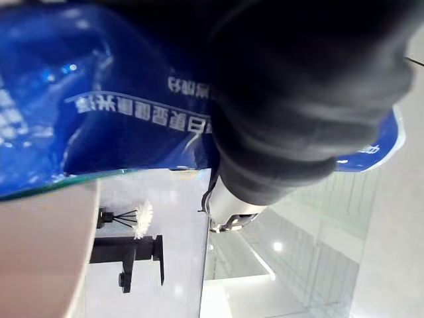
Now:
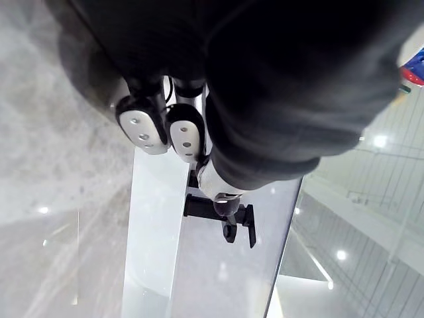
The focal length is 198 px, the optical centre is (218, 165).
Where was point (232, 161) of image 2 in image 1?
on the gripper
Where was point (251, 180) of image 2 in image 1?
on the gripper
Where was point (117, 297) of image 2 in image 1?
out of view
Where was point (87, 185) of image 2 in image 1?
out of view
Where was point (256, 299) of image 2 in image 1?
out of view
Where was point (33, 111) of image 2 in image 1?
out of view
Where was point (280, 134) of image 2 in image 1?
on the gripper
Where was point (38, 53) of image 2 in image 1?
out of view
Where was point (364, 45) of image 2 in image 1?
on the gripper
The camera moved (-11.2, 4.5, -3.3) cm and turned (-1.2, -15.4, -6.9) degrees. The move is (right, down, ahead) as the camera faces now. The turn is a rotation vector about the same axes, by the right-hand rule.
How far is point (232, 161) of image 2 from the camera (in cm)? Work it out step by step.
Same point in image 1: it moves with the camera, so can't triangulate
Depth by eye ≈ 7.8 cm
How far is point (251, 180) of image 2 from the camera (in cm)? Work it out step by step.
Same point in image 1: it moves with the camera, so can't triangulate
Depth by eye ≈ 8.8 cm
